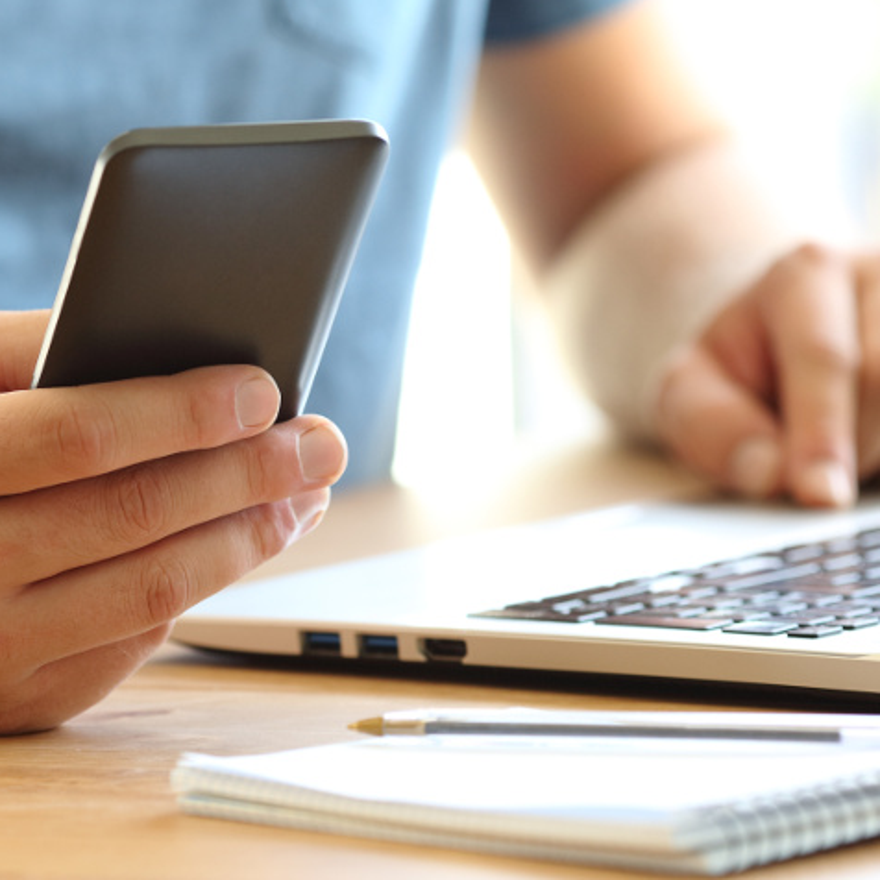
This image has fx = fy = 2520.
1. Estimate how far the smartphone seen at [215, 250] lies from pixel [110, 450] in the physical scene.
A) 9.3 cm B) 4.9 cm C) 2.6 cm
B
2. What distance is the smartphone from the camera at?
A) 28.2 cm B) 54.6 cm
B
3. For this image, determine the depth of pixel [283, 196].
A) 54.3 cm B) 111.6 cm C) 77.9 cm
A
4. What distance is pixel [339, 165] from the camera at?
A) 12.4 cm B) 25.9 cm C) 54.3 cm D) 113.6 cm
C
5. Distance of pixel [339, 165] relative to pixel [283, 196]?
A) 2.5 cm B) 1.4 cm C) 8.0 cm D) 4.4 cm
B
